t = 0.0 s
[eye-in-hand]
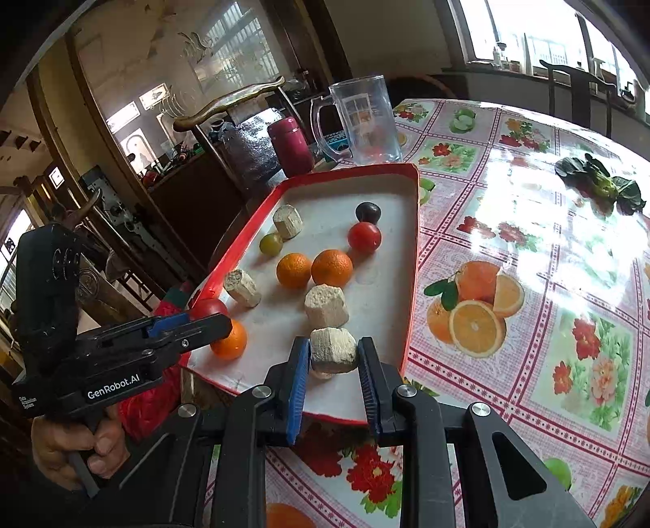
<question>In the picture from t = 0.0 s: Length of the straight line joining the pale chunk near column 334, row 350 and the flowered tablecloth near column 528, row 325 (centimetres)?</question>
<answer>15.1 cm.</answer>
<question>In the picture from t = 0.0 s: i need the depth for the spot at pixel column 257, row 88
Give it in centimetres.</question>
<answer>63.2 cm.</answer>
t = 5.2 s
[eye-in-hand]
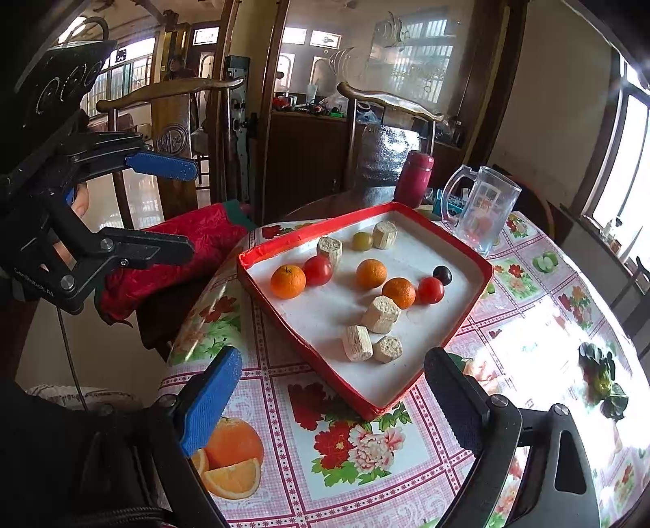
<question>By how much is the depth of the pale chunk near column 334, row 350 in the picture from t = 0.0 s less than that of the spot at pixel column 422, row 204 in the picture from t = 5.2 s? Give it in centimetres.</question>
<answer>48.1 cm.</answer>
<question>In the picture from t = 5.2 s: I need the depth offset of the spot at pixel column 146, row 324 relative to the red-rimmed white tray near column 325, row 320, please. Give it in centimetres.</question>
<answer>21.4 cm.</answer>
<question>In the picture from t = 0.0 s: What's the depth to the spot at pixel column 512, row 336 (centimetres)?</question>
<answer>14.5 cm.</answer>
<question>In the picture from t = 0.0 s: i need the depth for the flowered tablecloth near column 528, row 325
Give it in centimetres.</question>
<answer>14.4 cm.</answer>
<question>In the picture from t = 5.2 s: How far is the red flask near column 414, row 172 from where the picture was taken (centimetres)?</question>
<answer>50.8 cm.</answer>
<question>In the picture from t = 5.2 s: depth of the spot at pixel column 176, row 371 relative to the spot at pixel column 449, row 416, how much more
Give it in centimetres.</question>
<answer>10.1 cm.</answer>
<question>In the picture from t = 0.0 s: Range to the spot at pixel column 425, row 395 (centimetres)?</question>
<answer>7.5 cm.</answer>
